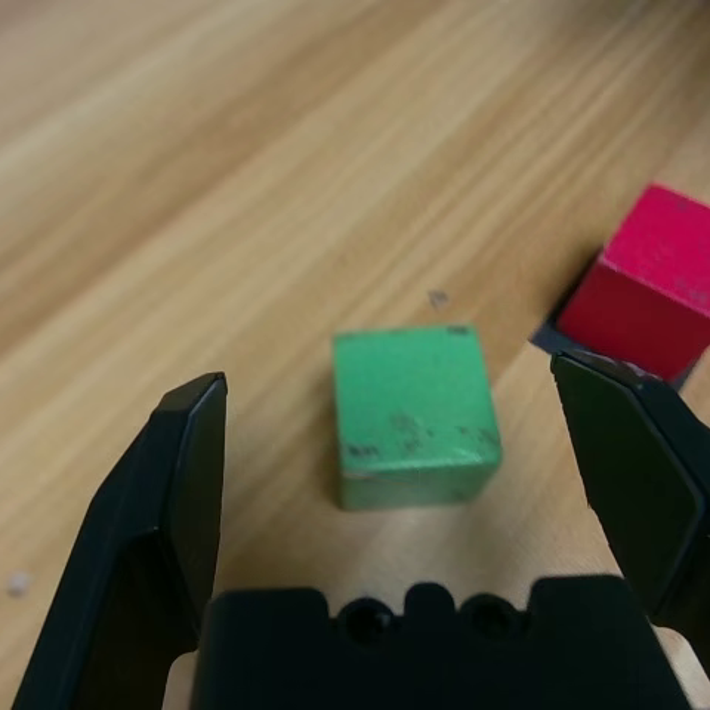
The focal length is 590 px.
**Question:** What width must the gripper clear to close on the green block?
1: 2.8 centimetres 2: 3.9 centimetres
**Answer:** 2: 3.9 centimetres

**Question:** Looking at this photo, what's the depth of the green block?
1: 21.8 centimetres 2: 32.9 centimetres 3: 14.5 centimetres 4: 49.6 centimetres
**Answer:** 3: 14.5 centimetres

